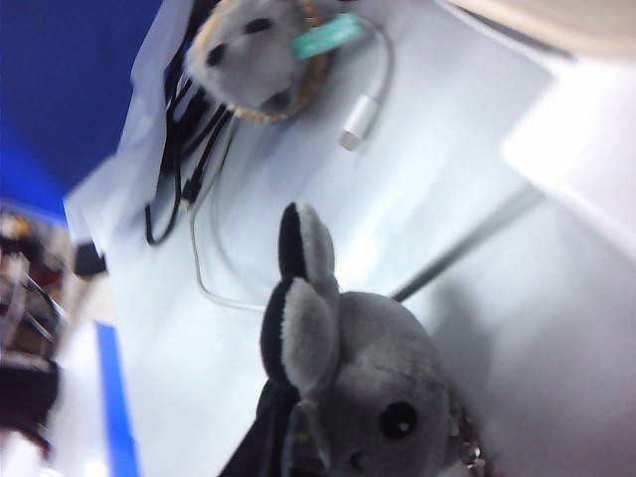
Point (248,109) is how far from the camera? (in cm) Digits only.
24.6

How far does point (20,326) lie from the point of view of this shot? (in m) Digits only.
3.183

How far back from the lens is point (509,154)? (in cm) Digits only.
11.4

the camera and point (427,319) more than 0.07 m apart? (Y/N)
Y

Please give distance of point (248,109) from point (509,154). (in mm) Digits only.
165

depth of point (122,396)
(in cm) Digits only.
38.1

